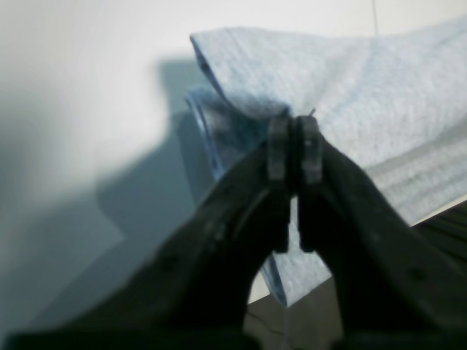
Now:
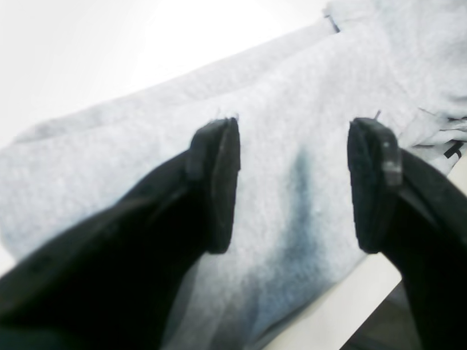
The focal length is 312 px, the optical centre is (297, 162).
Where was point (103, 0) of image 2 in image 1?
out of view
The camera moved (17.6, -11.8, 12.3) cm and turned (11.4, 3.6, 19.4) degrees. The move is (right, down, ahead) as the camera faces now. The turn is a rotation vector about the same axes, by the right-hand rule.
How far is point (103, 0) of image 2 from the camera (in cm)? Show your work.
Match in image 1: out of view, so can't triangulate
Depth: about 17.3 cm
